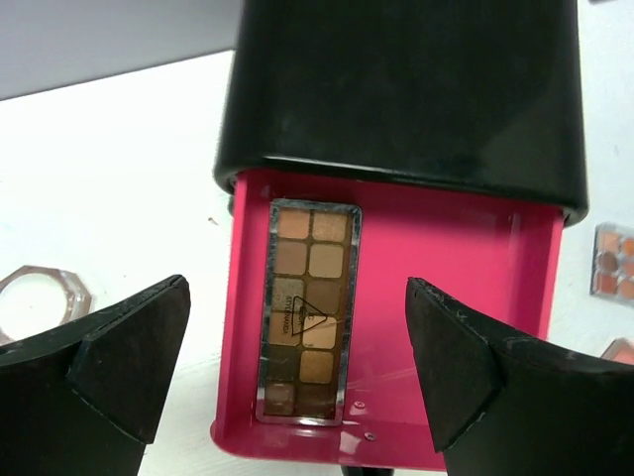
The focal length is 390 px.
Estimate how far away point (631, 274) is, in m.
0.369
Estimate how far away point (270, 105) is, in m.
0.179
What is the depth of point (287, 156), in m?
0.174
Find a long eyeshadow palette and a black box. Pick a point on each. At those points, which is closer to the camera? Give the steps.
Long eyeshadow palette: at (309, 307), depth ≈ 22.2 cm
Black box: at (396, 89), depth ≈ 18.5 cm
Comparison: 18.5 < 22.2
Answer: black box
